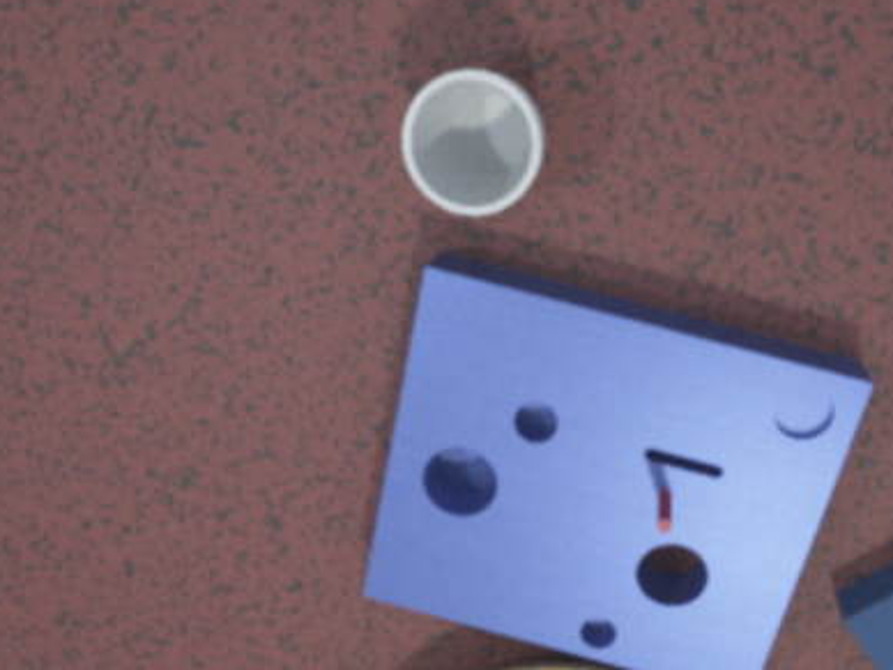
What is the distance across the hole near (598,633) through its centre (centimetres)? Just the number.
1.6
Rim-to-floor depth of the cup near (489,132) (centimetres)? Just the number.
3.7
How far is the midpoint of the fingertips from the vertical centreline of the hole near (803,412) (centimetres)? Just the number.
7.6
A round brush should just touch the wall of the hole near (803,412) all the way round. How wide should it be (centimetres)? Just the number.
2.3
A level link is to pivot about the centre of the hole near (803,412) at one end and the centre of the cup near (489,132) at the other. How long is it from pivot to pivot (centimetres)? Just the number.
16.1
